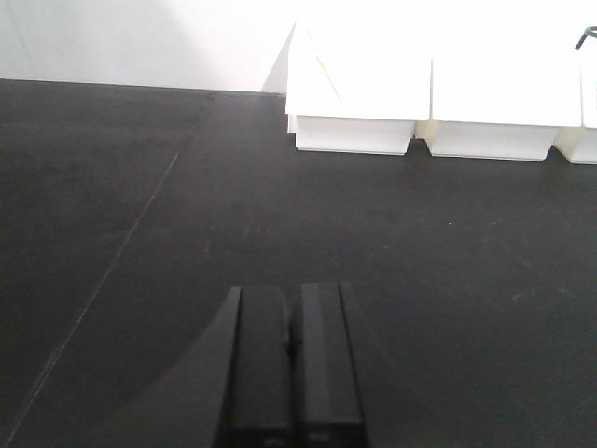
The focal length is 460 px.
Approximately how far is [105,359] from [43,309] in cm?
6.8

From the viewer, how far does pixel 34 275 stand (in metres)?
0.344

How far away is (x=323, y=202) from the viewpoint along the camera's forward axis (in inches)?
17.43

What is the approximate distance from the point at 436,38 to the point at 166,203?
0.452 metres

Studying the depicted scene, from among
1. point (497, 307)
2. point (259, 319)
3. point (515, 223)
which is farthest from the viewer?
point (515, 223)

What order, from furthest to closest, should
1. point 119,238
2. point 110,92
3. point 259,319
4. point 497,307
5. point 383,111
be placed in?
point 110,92
point 383,111
point 119,238
point 497,307
point 259,319

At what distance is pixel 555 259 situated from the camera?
1.257 ft

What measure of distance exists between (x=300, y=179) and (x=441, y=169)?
0.156 metres

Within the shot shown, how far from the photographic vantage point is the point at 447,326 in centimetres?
31.7

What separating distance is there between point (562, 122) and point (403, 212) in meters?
0.203

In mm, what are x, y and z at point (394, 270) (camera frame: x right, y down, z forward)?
(82, 53, 363)

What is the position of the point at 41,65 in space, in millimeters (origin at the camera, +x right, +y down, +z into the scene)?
(-381, -209, 719)

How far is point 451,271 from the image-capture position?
365 mm

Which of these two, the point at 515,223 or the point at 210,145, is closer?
the point at 515,223

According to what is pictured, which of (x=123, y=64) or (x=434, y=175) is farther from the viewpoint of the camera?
(x=123, y=64)

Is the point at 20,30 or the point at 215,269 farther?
the point at 20,30

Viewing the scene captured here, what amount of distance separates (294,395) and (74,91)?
69.9 cm

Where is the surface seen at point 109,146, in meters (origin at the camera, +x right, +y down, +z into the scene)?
(-0.207, -0.064, 0.536)

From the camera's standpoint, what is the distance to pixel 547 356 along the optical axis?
0.300 metres

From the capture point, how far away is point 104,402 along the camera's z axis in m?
0.258

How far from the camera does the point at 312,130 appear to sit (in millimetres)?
520

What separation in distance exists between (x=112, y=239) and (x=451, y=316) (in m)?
0.269

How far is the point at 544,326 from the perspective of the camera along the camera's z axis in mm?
322
